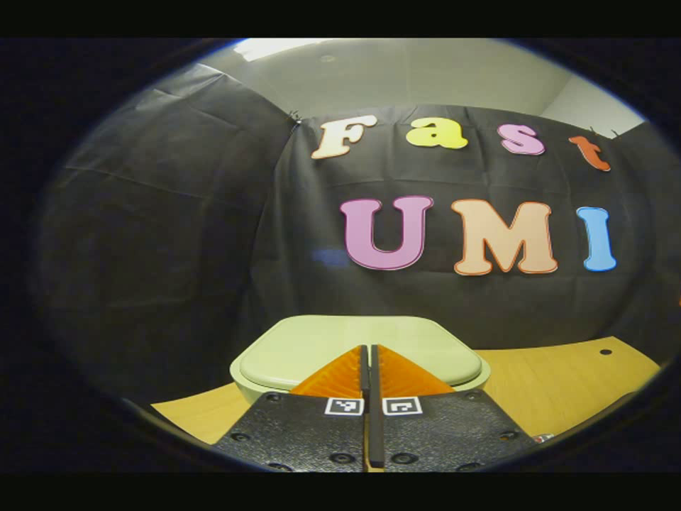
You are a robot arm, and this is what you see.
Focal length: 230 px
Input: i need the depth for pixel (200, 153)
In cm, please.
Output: 56.3 cm
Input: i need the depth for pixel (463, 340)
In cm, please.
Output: 61.6 cm
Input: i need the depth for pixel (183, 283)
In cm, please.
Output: 56.2 cm
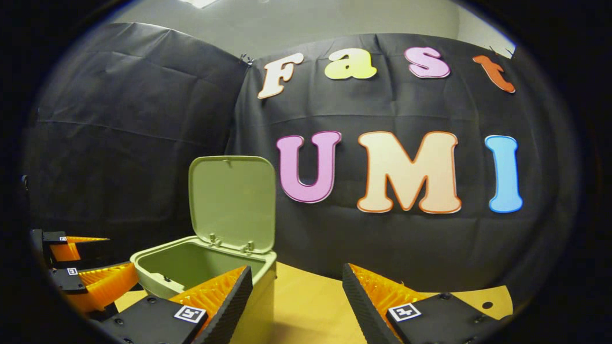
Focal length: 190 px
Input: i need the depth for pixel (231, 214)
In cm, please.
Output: 29.1 cm
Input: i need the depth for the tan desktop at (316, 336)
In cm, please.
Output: 28.6 cm
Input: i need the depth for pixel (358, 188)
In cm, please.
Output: 63.4 cm
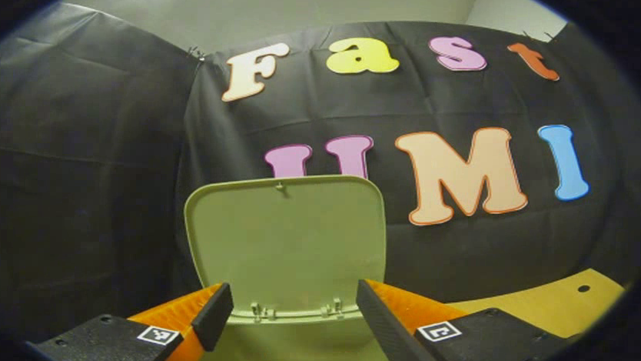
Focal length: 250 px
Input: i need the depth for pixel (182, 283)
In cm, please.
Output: 68.7 cm
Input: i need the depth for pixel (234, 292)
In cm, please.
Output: 21.6 cm
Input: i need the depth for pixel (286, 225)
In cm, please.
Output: 21.8 cm
